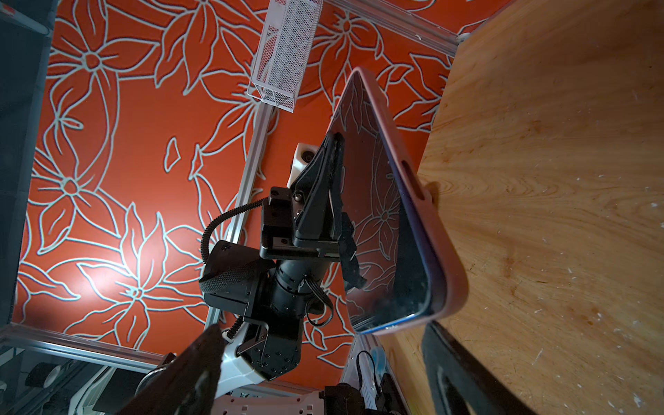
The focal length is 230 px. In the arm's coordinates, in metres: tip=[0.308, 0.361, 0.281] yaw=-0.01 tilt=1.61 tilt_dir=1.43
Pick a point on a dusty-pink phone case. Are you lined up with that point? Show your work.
Dusty-pink phone case: at (443, 251)
Spot straight below the gripper: right of the picture
Gap right in the picture ≈ 0.046 m (measured parallel to the ground, though from here the point appears left of the landing spot)
Gap up in the picture ≈ 0.004 m
Picture right, in the arm's axes = (cos(yaw), sin(yaw)) = (cos(-0.01), sin(-0.01)) = (1.000, -0.010)
Picture up, in the arm's axes = (-sin(yaw), cos(yaw)) = (0.010, 1.000)
Move = gap right × picture right + gap up × picture up = 0.046 × (1.000, -0.010) + 0.004 × (0.010, 1.000) = (0.046, 0.004) m
Goal = tip + move = (0.308, 0.361) + (0.046, 0.004) = (0.354, 0.365) m
Length of the move = √(0.046² + 0.004²) = 0.046 m
Lined up (within 0.02 m)? 0.046 ≥ 0.02, so no
